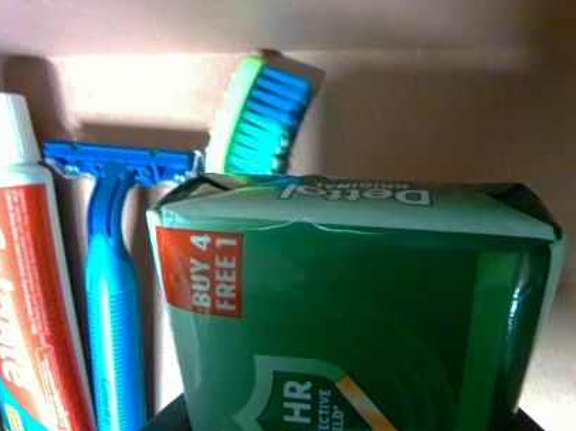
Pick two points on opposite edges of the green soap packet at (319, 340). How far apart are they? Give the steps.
Real size ≈ 4.8 cm
Edge pixels: (175, 340), (535, 340)
Apparent size = 535 - 175 = 360 px
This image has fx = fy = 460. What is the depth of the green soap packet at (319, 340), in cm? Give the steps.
Distance = focal length * real size / apparent size = 460 * 4.8 / 360 = 6.1 cm
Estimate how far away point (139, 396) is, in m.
0.130
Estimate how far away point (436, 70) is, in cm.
11.2
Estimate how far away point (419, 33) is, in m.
0.100
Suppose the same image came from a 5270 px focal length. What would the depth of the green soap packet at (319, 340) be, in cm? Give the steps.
Distance = focal length * real size / apparent size = 5270 * 4.8 / 360 = 70.3 cm
